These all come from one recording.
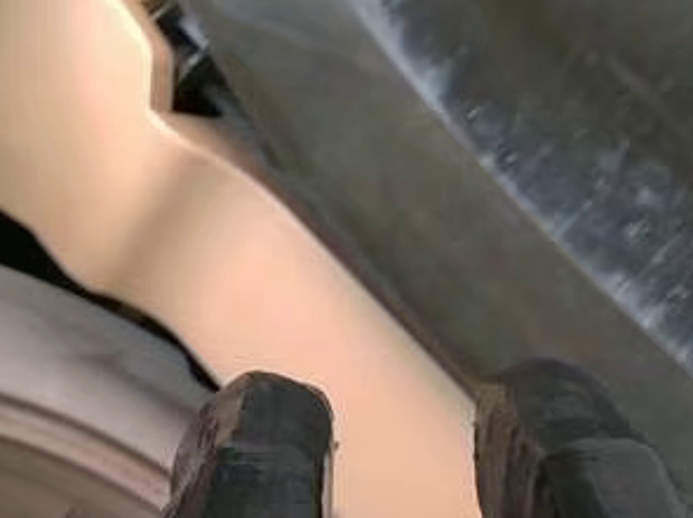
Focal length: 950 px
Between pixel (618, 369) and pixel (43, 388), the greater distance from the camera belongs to pixel (43, 388).
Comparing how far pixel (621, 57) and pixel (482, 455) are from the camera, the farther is pixel (621, 57).
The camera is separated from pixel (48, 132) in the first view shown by three hundred twenty-six millimetres.
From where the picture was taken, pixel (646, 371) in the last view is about two hundred sixty-four millimetres away.
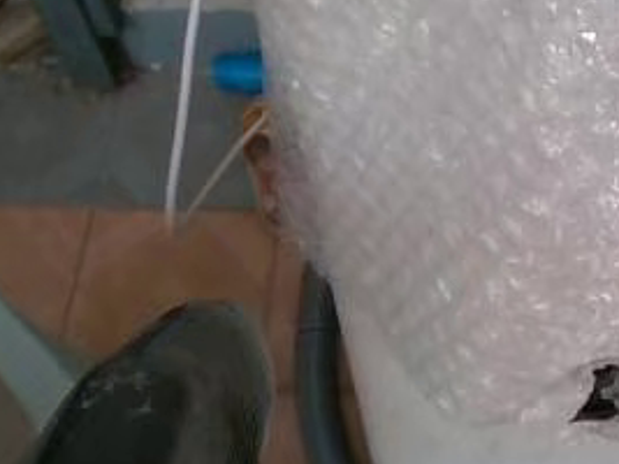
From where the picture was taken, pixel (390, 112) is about two hundred fifty-five millimetres away.
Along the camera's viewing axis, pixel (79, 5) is nine hundred forty-seven millimetres out.
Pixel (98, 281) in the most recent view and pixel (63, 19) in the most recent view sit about two hundred fifty-seven millimetres from each other.
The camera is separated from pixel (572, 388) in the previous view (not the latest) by ninety millimetres.
